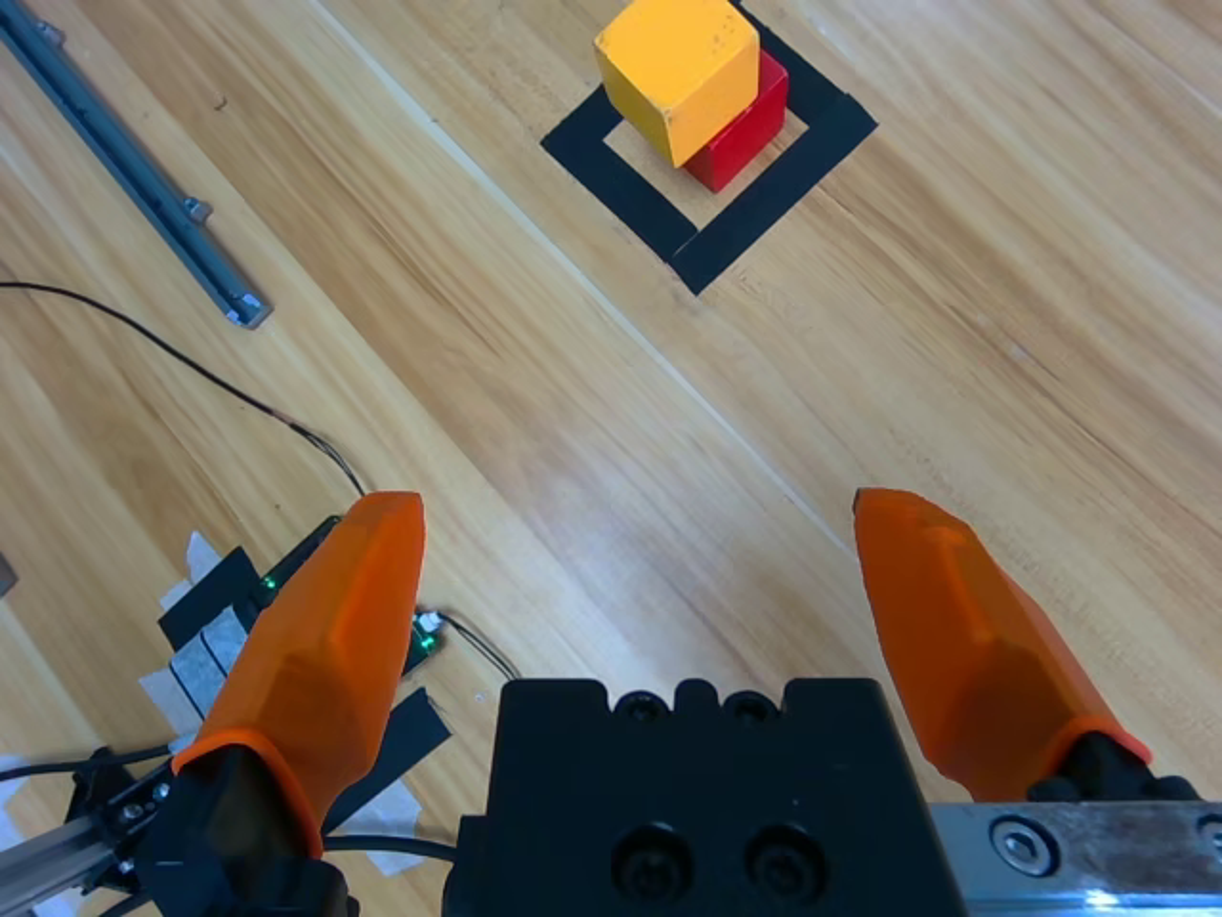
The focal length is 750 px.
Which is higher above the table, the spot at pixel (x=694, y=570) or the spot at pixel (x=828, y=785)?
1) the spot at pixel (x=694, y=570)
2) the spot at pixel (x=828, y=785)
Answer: 2) the spot at pixel (x=828, y=785)
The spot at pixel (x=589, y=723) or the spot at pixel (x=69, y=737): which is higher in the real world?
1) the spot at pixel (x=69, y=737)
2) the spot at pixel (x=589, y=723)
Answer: 2) the spot at pixel (x=589, y=723)
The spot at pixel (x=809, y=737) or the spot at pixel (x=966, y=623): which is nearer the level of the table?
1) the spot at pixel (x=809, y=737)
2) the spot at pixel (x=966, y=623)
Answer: 2) the spot at pixel (x=966, y=623)
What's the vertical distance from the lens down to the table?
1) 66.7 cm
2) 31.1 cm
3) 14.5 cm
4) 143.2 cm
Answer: 2) 31.1 cm
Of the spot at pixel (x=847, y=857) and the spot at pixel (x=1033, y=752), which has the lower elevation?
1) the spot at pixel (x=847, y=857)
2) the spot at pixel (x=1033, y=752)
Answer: 2) the spot at pixel (x=1033, y=752)
